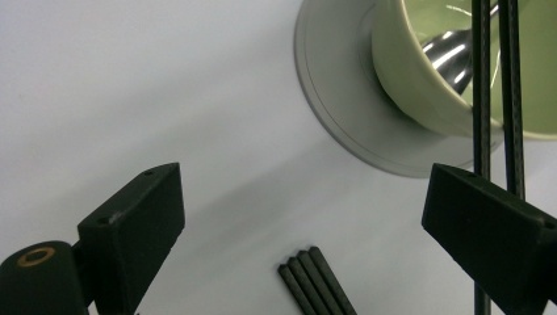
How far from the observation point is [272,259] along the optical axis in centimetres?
15.7

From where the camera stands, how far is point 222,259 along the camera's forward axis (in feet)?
0.502

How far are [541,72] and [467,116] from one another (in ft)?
0.295

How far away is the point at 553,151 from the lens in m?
0.196

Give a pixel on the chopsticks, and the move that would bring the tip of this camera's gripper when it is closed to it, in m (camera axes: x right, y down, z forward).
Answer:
(511, 80), offset (0.079, -0.037, -0.006)

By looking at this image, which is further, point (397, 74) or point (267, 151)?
point (267, 151)

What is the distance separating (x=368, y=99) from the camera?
174mm

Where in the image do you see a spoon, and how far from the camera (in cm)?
(445,55), 14.9 cm

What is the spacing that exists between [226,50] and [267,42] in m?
0.025

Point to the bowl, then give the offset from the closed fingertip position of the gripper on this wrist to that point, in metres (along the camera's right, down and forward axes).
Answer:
(421, 84), offset (0.051, -0.038, 0.007)

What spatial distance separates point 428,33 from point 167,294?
213 mm

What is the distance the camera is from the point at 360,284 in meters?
0.162

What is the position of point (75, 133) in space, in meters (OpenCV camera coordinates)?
(-0.108, -0.013, 0.151)

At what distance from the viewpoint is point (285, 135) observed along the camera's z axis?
0.167 m

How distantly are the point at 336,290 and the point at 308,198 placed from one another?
5.2cm

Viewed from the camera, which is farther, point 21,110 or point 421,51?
point 21,110

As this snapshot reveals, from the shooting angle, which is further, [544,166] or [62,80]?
[544,166]

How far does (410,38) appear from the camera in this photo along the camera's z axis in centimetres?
11.1

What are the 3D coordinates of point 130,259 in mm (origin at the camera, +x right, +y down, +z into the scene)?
(-33, 23, 64)

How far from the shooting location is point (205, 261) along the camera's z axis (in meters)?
0.152
